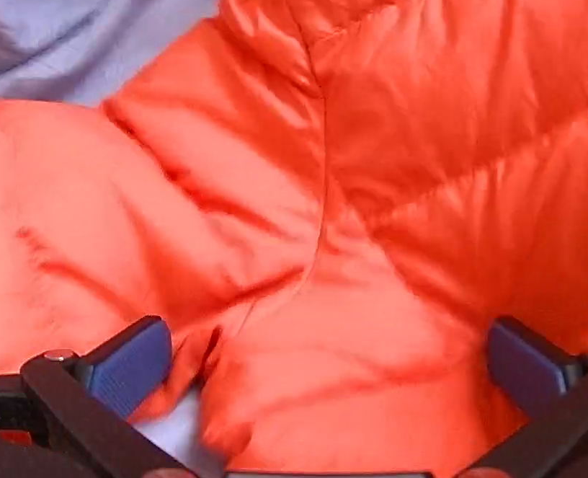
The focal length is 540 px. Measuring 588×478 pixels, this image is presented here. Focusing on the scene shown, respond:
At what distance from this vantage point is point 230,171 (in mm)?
172

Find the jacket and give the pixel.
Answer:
(508, 89)

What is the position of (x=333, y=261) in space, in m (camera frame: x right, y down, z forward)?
(0.012, 0.007, 0.160)

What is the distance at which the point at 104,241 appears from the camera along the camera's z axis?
15.6 centimetres

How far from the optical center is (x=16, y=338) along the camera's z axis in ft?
0.445

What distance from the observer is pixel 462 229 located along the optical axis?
14.3cm

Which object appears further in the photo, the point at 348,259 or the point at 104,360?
the point at 348,259

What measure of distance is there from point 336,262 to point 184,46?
107 mm

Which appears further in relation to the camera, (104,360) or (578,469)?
(104,360)

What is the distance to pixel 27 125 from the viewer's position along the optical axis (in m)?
0.178

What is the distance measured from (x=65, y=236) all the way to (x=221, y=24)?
0.321 ft

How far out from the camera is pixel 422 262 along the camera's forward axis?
0.150 metres

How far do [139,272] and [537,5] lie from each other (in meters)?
0.141

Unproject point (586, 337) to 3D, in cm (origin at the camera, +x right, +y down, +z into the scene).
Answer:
(7.8, 2.8, 12.9)

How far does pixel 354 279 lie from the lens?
15.6cm

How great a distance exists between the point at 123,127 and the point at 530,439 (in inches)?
6.87

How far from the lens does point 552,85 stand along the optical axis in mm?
133

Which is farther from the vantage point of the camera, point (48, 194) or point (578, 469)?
point (48, 194)
